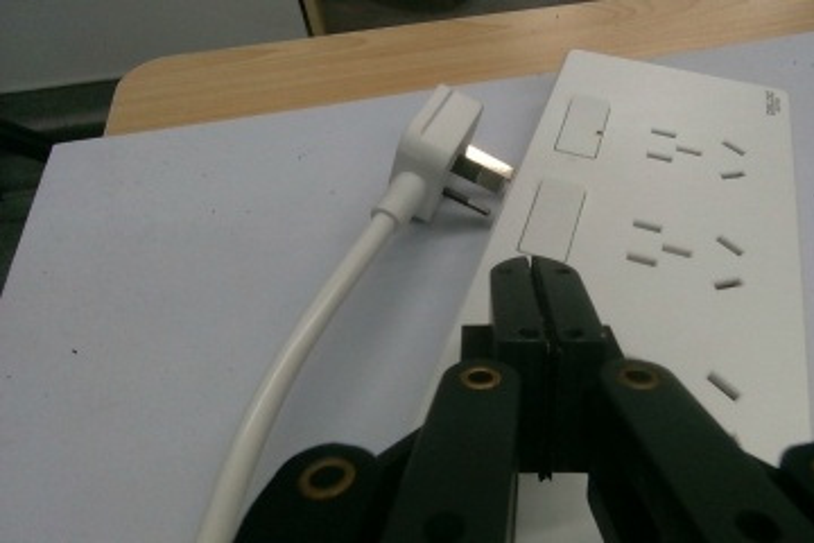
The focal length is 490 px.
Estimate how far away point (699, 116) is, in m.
0.173
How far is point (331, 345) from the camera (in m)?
0.148
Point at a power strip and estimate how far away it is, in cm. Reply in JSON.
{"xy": [650, 197], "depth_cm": 14.9}
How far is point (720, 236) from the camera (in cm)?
14.1
